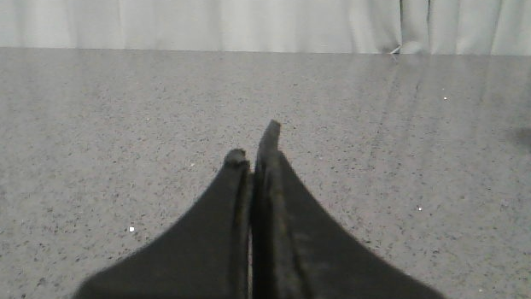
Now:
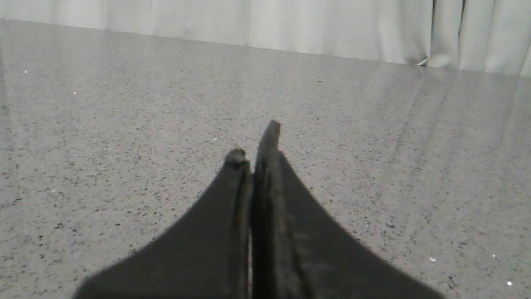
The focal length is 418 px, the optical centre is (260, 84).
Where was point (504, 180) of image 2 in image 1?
[475, 172]
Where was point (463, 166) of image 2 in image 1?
[435, 161]
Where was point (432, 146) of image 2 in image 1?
[405, 143]
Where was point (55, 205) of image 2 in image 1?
[33, 254]
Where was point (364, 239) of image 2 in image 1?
hidden
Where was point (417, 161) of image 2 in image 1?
[391, 161]
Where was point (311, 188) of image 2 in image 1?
hidden
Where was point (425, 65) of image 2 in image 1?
[398, 53]
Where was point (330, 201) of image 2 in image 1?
hidden
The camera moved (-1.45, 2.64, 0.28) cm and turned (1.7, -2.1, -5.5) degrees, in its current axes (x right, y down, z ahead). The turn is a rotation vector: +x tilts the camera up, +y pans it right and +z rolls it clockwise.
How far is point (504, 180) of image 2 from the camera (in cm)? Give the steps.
Same point in image 1: (475, 172)
Lens distortion: small
Without the rotation = (475, 172) rotated by (-1.7, 2.1, 5.5) degrees = (486, 208)
Parallax in y = 208 - 180 = 28 px
Pixels from centre = 208 - 84 = 124 px
Depth = (focal length * move down - pixels from centre * move ahead) / parallax = (418 * 2.64 - 124 * 0.28) / 28 = (1103.52 - 34.72) / 28 = 1068.8 / 28 = 38.2 cm
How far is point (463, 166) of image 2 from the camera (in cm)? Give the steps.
Same point in image 1: (435, 161)
Lens distortion: small
Without the rotation = (435, 161) rotated by (-1.7, 2.1, 5.5) degrees = (445, 193)
Parallax in y = 193 - 166 = 27 px
Pixels from centre = 193 - 84 = 109 px
Depth = (focal length * move down - pixels from centre * move ahead) / parallax = (418 * 2.64 - 109 * 0.28) / 27 = (1103.52 - 30.52) / 27 = 1073 / 27 = 39.7 cm
